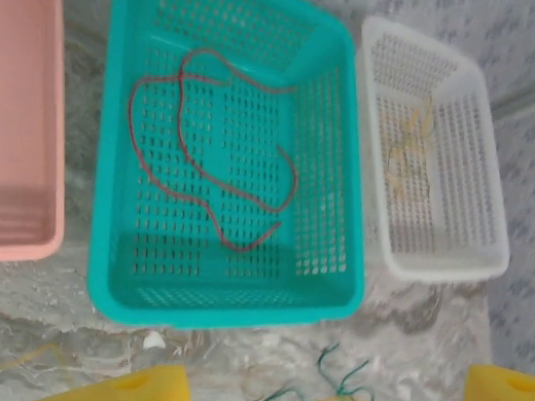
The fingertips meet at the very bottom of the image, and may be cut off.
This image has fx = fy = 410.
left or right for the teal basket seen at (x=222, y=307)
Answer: left
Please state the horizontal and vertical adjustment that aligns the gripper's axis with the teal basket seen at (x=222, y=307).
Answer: left by 0.088 meters and down by 0.136 meters
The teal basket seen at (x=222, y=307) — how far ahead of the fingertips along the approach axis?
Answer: around 0.220 meters
